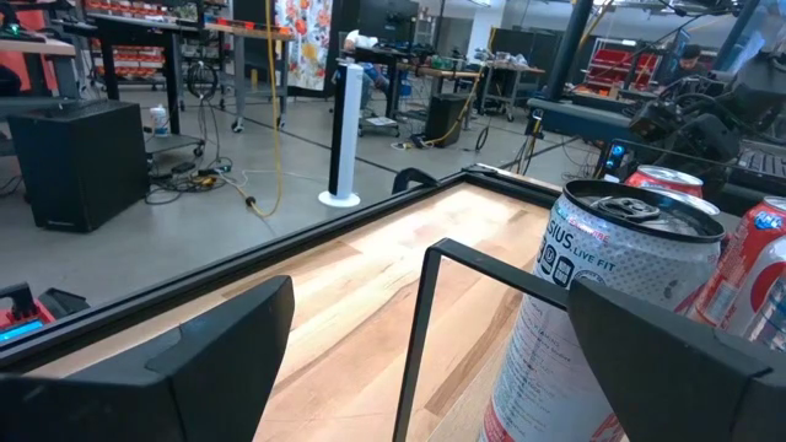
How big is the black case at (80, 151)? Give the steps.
Real size ≈ 59.1 cm
Edges: (71, 104), (95, 227)
Size in the image = sqrt((95 - 71)^2 + (227 - 104)^2) = 125 px
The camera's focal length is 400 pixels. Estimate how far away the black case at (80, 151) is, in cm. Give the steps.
Depth = focal length * real size / size in the image = 400 * 59.1 / 125 = 189.1 cm
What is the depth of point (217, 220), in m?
2.160
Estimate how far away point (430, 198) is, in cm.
71.5
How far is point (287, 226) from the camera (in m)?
2.185
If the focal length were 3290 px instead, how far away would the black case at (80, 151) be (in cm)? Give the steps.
Depth = focal length * real size / size in the image = 3290 * 59.1 / 125 = 1555.5 cm
